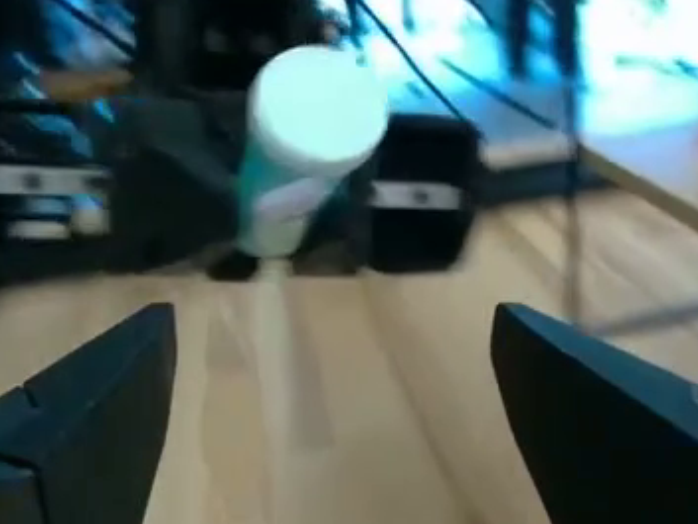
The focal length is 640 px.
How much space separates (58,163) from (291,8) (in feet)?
0.34

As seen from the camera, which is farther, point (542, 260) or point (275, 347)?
point (542, 260)

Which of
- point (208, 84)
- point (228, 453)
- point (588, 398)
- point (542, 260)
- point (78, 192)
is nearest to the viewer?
point (588, 398)

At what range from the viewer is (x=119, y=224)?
19.9cm

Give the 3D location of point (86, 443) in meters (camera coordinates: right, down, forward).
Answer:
(-0.028, 0.019, 0.066)

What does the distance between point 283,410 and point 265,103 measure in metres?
0.36

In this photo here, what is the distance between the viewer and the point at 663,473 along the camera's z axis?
7.2 cm

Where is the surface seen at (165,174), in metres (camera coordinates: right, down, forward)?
(-0.053, -0.025, 0.179)

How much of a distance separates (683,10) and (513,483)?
449.2 cm

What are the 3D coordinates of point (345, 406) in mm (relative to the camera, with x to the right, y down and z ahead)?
(-4, 97, 443)

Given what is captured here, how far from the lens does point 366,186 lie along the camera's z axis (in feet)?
0.76

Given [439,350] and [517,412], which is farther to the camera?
[439,350]

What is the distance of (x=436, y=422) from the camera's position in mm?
424

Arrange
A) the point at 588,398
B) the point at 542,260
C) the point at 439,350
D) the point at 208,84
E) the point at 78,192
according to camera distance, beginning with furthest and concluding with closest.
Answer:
the point at 542,260 → the point at 439,350 → the point at 208,84 → the point at 78,192 → the point at 588,398

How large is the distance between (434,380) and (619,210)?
31.9cm

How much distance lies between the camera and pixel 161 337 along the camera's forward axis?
9.1cm

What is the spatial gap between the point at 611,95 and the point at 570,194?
10.366 ft

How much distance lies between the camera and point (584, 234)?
62.1 cm

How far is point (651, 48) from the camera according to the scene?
400.2 centimetres

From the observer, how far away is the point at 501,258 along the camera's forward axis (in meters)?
0.60

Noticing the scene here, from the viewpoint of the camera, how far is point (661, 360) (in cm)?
45.9

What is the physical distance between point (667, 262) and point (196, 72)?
18.54 inches

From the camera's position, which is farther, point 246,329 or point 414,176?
point 246,329
